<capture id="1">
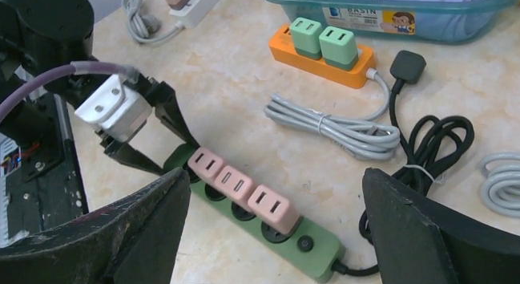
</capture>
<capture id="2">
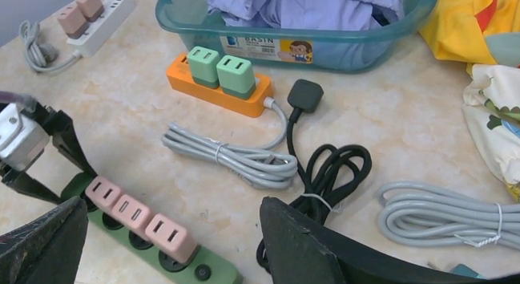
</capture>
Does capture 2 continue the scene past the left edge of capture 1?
no
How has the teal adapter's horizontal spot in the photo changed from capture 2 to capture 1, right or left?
right
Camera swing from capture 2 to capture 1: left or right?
left
